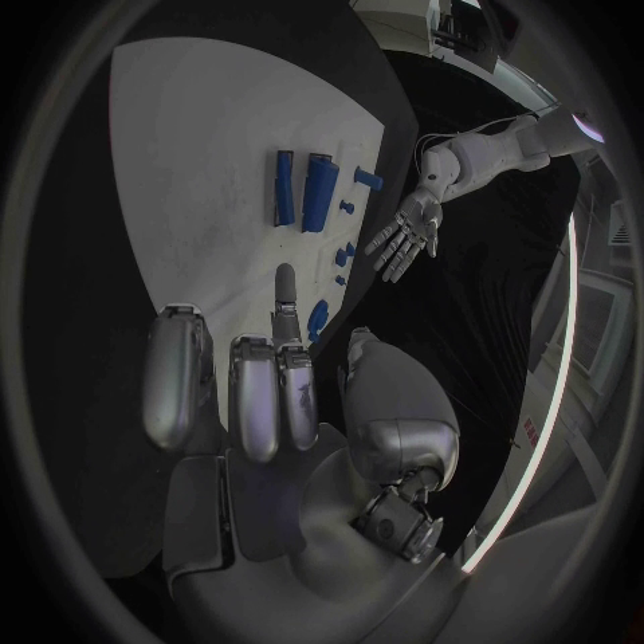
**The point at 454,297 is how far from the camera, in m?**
0.673 m, roughly.

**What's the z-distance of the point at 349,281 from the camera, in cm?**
Roughly 50.3 cm.

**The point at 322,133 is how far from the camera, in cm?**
Approximately 16.6 cm.

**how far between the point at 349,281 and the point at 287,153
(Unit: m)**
Looks like 0.390 m.

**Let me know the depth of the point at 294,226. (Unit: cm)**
Roughly 20.7 cm.

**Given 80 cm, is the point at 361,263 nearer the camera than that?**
Yes.

